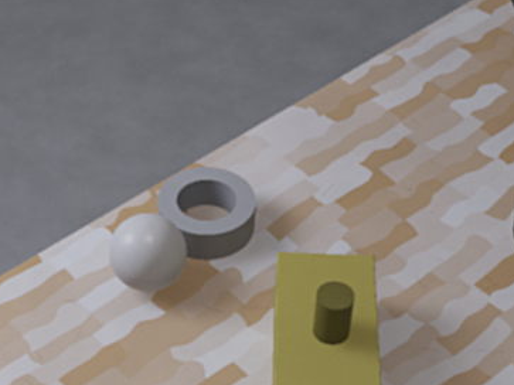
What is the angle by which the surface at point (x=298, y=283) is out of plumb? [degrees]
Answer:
90 deg
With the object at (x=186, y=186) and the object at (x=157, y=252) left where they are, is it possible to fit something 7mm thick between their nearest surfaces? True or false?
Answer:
False
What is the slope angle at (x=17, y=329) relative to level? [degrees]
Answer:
0 deg
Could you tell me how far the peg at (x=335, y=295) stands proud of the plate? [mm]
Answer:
24mm
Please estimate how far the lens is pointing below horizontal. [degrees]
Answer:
43 deg
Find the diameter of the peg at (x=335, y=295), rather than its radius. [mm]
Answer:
17mm
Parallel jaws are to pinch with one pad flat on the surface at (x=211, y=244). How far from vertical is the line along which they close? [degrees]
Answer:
90 deg
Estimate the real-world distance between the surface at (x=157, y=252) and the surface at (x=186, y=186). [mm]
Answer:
68mm
